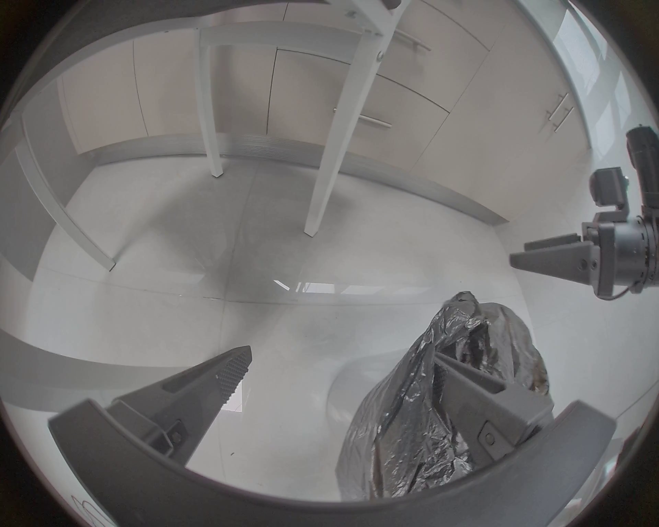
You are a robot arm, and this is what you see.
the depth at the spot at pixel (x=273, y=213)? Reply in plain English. The estimated depth of the spot at pixel (x=273, y=213) from the camera is 42.5 cm.
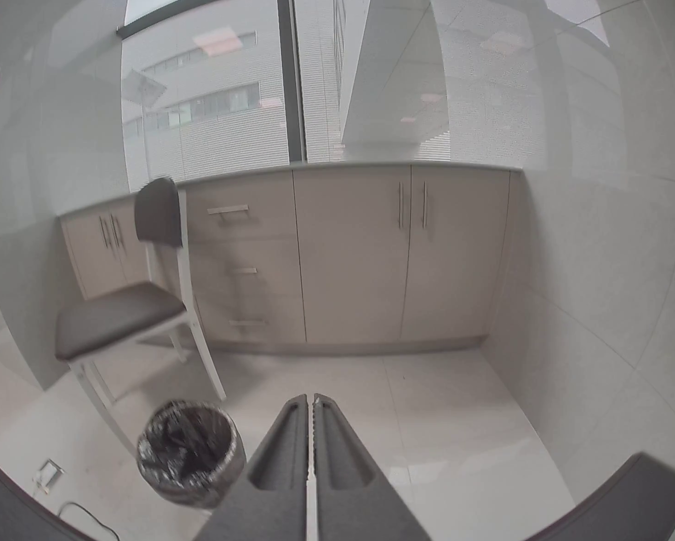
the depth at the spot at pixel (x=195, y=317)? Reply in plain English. The estimated depth of the spot at pixel (x=195, y=317) from the camera is 62.7 cm.
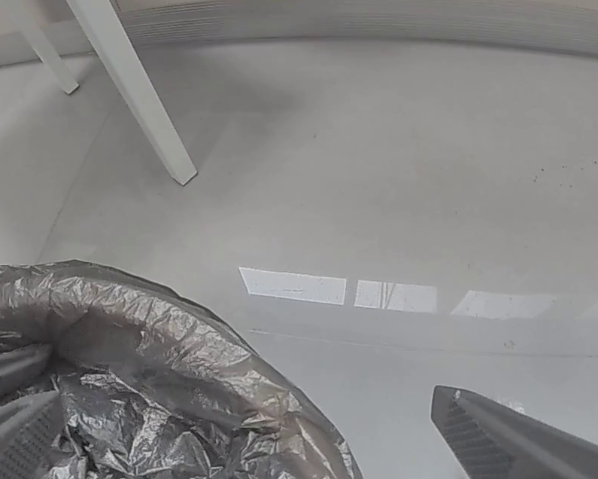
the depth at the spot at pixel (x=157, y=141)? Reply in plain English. The estimated depth of the spot at pixel (x=157, y=141) from the camera is 38.5 cm.
